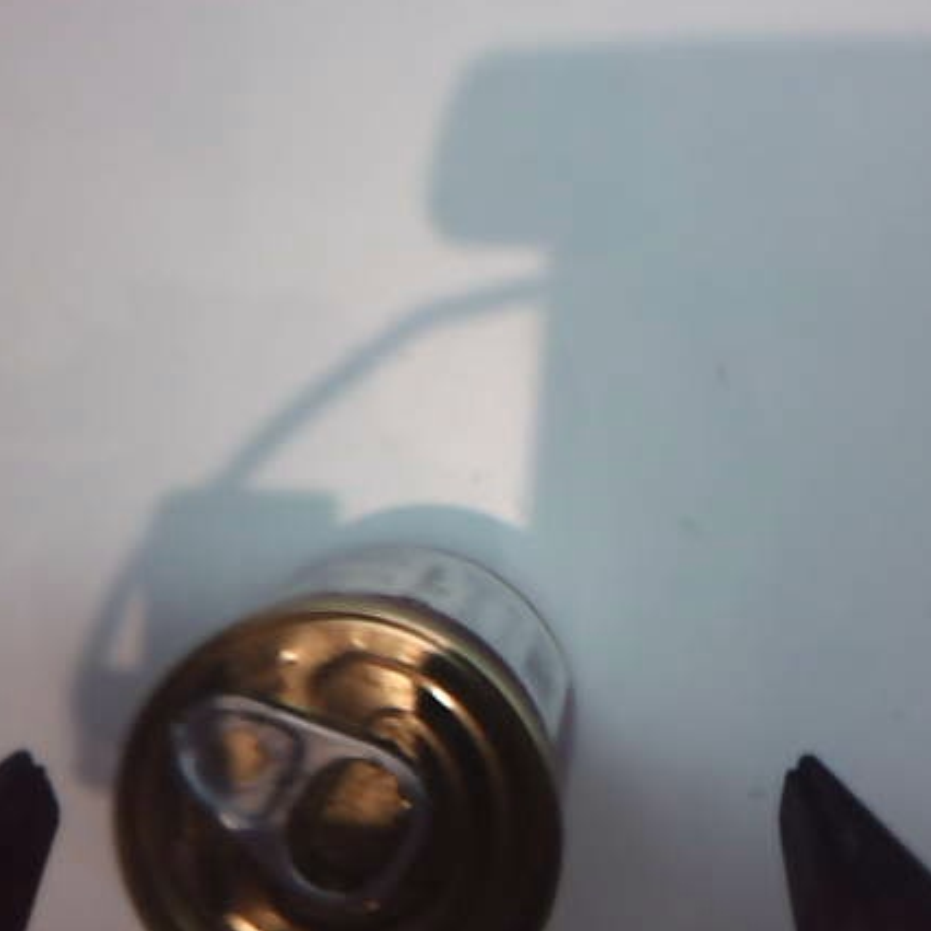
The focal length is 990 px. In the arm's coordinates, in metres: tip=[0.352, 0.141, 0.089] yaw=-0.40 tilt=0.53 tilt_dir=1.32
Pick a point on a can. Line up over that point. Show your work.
Can: pixel (344, 763)
Where the gripper would land: (455, 721)
Error right in the image: about -0.014 m
Error up in the image: about -0.006 m
Image right, in the arm's axes = (cos(yaw), sin(yaw)) = (cos(-0.40), sin(-0.40)) = (0.921, -0.389)
Image up, in the arm's axes = (-sin(yaw), cos(yaw)) = (0.389, 0.921)
Move = error right * image right + error up * image up = -0.014 * (0.921, -0.389) + (-0.006) * (0.389, 0.921) = (-0.015, 0.000) m
New position = tip + move = (0.352, 0.141) + (-0.015, 0.000) = (0.337, 0.141) m
Distance to move = sqrt((-0.015)^2 + 0.000^2) = 0.015 m
Lined up before the move (within 0.02 m)? 0.015 < 0.02, so yes
